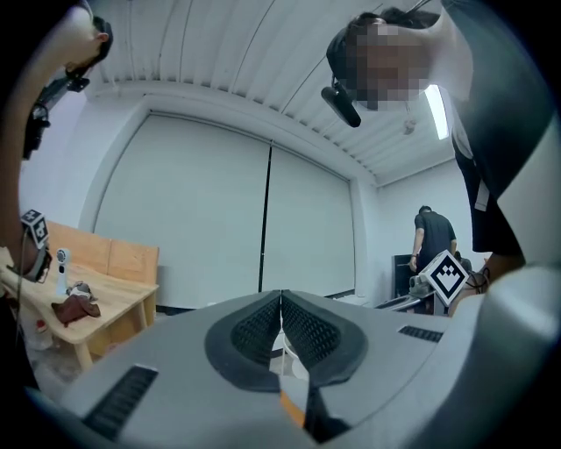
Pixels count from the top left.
Is point column 372, row 277 out past 3 m from the camera?
A) No B) Yes
A
Measure how far point column 326, row 259 and point column 270, row 170 are from each other.
A) 2.4 m B) 1.4 m C) 0.8 m D) 0.5 m
B
what's the gap in depth from point column 326, row 259 to point column 391, row 264
A) 0.2 m B) 0.4 m
B
Determine whether point column 270, row 170 is positioned at a distance of less than 0.8 m from the camera.
A) Yes B) No
B
Is point column 219, row 145 less than 2 m from the camera?
A) No B) Yes
B
In three-dimensional space, how far apart are point column 391, row 264 and point column 237, row 238?
A) 8.4 m B) 14.4 m C) 4.9 m D) 2.9 m
D
